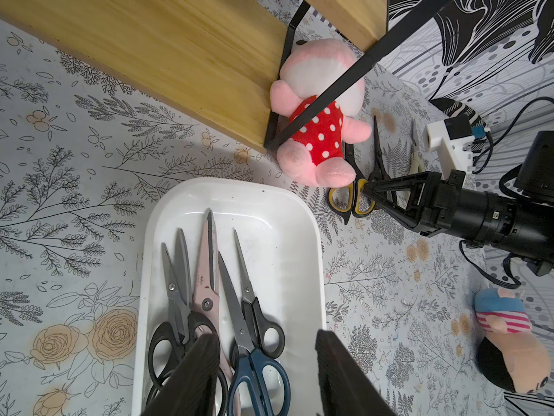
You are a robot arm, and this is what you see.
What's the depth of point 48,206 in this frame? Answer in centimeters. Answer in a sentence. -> In camera coordinates, point 48,206 has a depth of 18.4 cm.
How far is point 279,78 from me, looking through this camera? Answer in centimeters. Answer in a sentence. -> Point 279,78 sits 32.8 cm from the camera.
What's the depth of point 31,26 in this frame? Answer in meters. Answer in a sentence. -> Along the camera's viewing axis, point 31,26 is 0.190 m out.
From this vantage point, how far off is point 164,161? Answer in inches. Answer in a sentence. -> The estimated depth of point 164,161 from the camera is 9.5 in.
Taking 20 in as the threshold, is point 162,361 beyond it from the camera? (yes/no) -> no
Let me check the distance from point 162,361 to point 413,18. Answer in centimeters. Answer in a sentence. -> In the real scene, point 162,361 and point 413,18 are separated by 30.1 cm, point to point.
